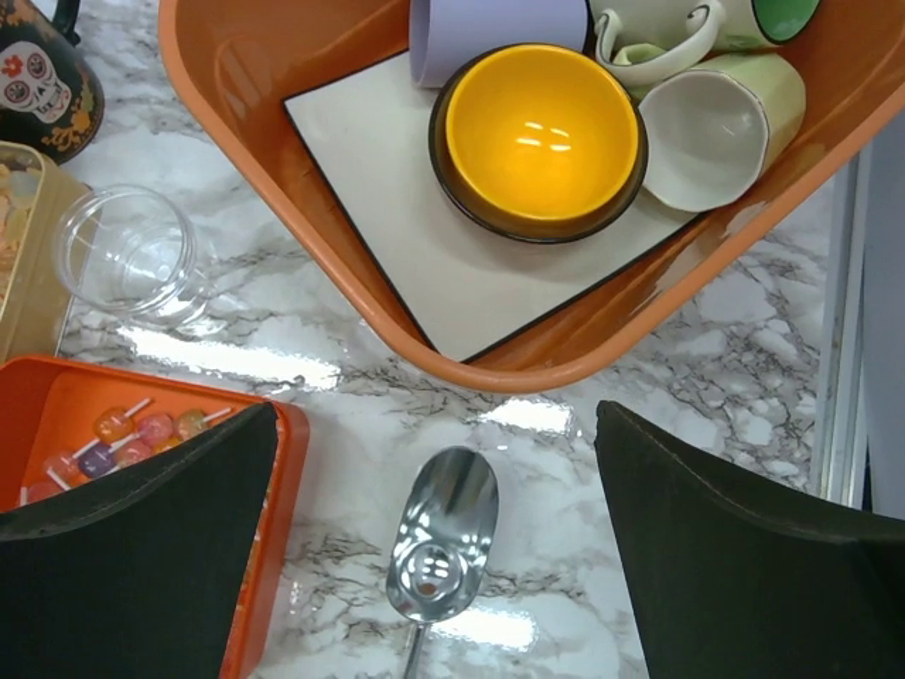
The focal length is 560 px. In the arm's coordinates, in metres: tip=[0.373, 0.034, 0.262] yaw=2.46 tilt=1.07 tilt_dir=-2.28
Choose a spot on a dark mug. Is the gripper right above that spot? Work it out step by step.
Dark mug: pixel (51, 95)
Where the gripper would land: (435, 439)
Error right in the image ≈ -0.254 m
Error up in the image ≈ 0.225 m
Image right, in the arm's axes = (cos(yaw), sin(yaw)) = (cos(2.46), sin(2.46)) = (-0.777, 0.630)
Image up, in the arm's axes = (-sin(yaw), cos(yaw)) = (-0.630, -0.777)
Move = error right × image right + error up × image up = -0.254 × (-0.777, 0.630) + 0.225 × (-0.630, -0.777) = (0.056, -0.335) m
Goal = tip + move = (0.373, 0.034) + (0.056, -0.335) = (0.429, -0.301) m
Length of the move = √(0.056² + (-0.335)²) = 0.340 m
Lined up (within 0.02 m)? 0.340 ≥ 0.02, so no
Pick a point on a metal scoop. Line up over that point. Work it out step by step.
Metal scoop: pixel (447, 524)
Where the gripper would land: (435, 439)
Error right in the image ≈ 0.007 m
Error up in the image ≈ -0.051 m
Image right, in the arm's axes = (cos(yaw), sin(yaw)) = (cos(2.46), sin(2.46)) = (-0.777, 0.630)
Image up, in the arm's axes = (-sin(yaw), cos(yaw)) = (-0.630, -0.777)
Move = error right × image right + error up × image up = 0.007 × (-0.777, 0.630) + (-0.051) × (-0.630, -0.777) = (0.027, 0.044) m
Goal = tip + move = (0.373, 0.034) + (0.027, 0.044) = (0.400, 0.078) m
Length of the move = √(0.027² + 0.044²) = 0.052 m
Lined up before the move (within 0.02 m)? 0.052 ≥ 0.02, so no
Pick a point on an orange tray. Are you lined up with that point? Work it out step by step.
Orange tray: pixel (236, 55)
Where the gripper would land: (435, 439)
Error right in the image ≈ -0.106 m
Error up in the image ≈ 0.202 m
Image right, in the arm's axes = (cos(yaw), sin(yaw)) = (cos(2.46), sin(2.46)) = (-0.777, 0.630)
Image up, in the arm's axes = (-sin(yaw), cos(yaw)) = (-0.630, -0.777)
Move = error right × image right + error up × image up = -0.106 × (-0.777, 0.630) + 0.202 × (-0.630, -0.777) = (-0.045, -0.224) m
Goal = tip + move = (0.373, 0.034) + (-0.045, -0.224) = (0.328, -0.190) m
Length of the move = √((-0.045)² + (-0.224)²) = 0.228 m
Lined up (within 0.02 m)? 0.228 ≥ 0.02, so no
